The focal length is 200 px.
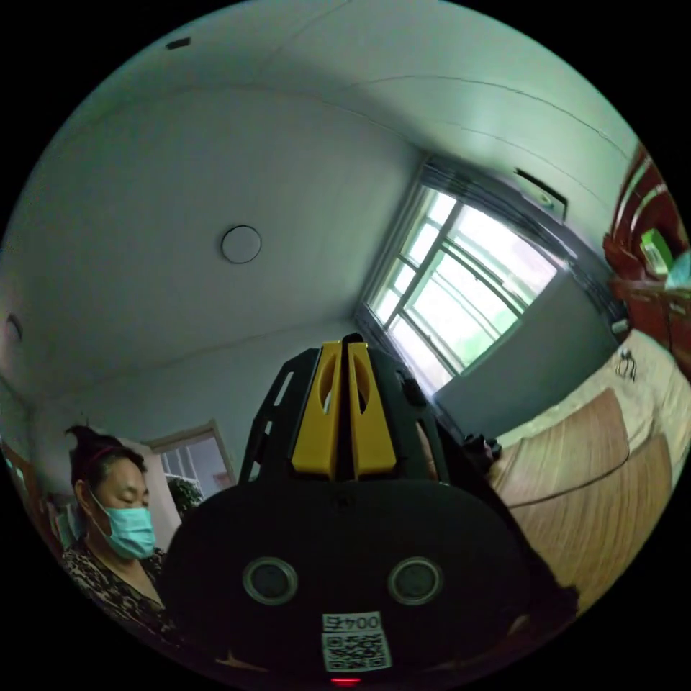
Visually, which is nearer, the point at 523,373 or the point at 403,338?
the point at 523,373

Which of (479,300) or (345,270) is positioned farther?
(345,270)

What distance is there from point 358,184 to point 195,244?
209.6 centimetres

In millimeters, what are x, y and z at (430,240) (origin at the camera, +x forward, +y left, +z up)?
(2794, -1327, 1774)

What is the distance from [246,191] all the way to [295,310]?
219.8 cm

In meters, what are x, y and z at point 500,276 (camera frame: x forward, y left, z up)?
(2.095, -2.022, 0.985)

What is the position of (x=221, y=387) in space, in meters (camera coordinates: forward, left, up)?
(2.939, 2.094, -0.607)

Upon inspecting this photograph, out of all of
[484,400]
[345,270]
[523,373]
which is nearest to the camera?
[523,373]

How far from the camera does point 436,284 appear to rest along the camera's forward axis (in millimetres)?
3008

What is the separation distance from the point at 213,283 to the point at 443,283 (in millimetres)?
3359

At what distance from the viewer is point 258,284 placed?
2662mm

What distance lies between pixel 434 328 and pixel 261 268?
2889 mm

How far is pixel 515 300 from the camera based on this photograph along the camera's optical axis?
202.6 centimetres

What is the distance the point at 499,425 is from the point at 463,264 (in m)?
2.405

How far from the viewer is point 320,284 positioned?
3.312 metres

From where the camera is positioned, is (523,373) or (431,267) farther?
(431,267)

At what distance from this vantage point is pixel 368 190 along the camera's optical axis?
7.168 feet

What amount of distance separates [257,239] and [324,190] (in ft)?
3.288

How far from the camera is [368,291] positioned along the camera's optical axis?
13.206 ft

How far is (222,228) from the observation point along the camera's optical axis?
5.703 ft

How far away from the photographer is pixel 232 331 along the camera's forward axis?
3085 millimetres

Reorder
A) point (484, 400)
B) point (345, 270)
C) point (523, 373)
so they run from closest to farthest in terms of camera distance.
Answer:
point (523, 373)
point (484, 400)
point (345, 270)

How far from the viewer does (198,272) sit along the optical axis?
1.974 metres
